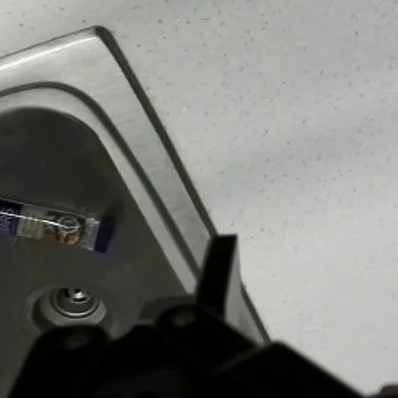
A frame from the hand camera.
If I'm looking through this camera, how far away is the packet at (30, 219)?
25.4 in.
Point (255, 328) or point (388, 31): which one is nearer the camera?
Point (388, 31).
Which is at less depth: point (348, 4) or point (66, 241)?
Point (348, 4).
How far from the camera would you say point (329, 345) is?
23.7 in.
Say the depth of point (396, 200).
20.5 in.
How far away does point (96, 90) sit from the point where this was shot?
18.1 in.
